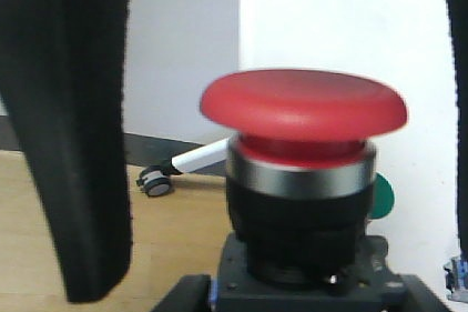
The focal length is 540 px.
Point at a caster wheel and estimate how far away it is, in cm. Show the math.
Position in the image: (152, 181)
Opposite edges: (142, 170), (165, 194)
Apparent size = sqrt((165 - 142)**2 + (194 - 170)**2) = 33 px
Physical size ~ 7.8 cm
Depth = focal length * physical size / apparent size = 540 * 7.8 / 33 = 127.6 cm
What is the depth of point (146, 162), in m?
1.290
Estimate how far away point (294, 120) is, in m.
0.091
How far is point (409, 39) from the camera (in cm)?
57.8
